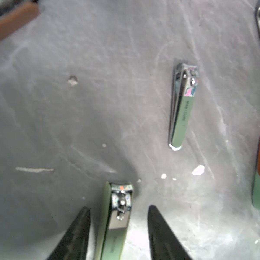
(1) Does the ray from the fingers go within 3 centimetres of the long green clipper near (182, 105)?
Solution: no
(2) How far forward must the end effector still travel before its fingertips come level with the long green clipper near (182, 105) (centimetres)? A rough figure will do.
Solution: Estimated 4 centimetres.
